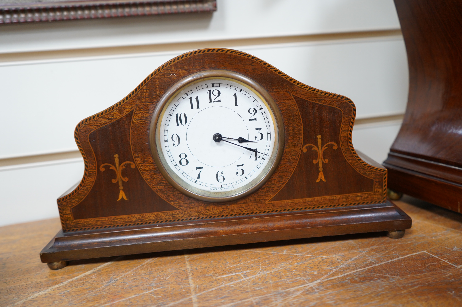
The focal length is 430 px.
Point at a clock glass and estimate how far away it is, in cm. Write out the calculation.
Position in the image: (217, 137)
Opposite edges: (191, 195), (244, 78)
Size in the image = sqrt((244 - 191)**2 + (195 - 78)**2) = 128 px
Actual size ~ 9.5 cm
Depth = focal length * actual size / size in the image = 430 * 9.5 / 128 = 31.9 cm
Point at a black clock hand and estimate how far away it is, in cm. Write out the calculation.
Position in the image: (220, 138)
Opposite edges: (213, 136), (267, 155)
Size in the image = sqrt((267 - 213)**2 + (155 - 136)**2) = 57 px
Actual size ~ 4.2 cm
Depth = focal length * actual size / size in the image = 430 * 4.2 / 57 = 31.7 cm
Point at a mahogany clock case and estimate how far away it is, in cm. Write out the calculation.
Position in the image: (259, 214)
Opposite edges: (57, 201), (379, 165)
Size in the image = sqrt((379 - 57)**2 + (201 - 165)**2) = 324 px
Actual size ~ 23.8 cm
Depth = focal length * actual size / size in the image = 430 * 23.8 / 324 = 31.6 cm
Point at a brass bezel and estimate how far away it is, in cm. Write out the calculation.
Position in the image: (222, 76)
Opposite edges: (149, 131), (283, 129)
Size in the image = sqrt((283 - 149)**2 + (131 - 129)**2) = 134 px
Actual size ~ 9.7 cm
Depth = focal length * actual size / size in the image = 430 * 9.7 / 134 = 31.1 cm
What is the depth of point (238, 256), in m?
0.316
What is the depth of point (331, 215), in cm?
32.4
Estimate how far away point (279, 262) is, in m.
0.305
